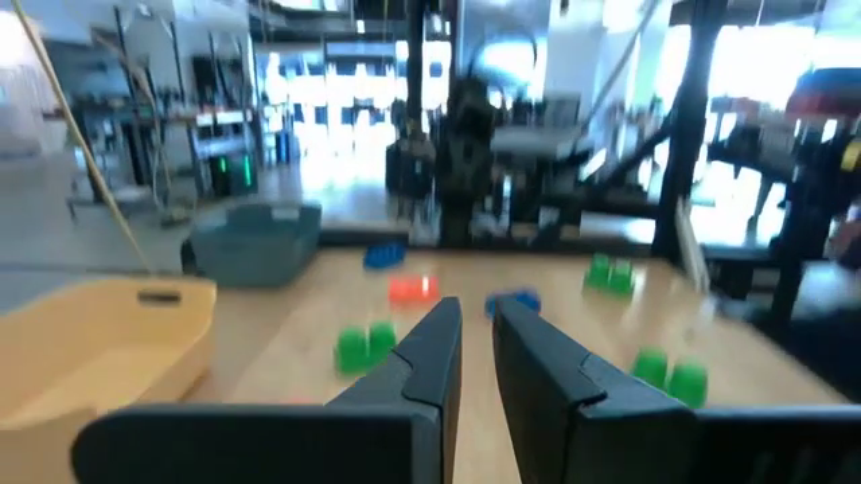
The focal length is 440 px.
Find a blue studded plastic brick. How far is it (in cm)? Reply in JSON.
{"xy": [384, 256], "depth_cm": 68.2}
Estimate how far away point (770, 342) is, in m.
0.501
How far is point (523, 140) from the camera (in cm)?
115.0
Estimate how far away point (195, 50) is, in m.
4.233
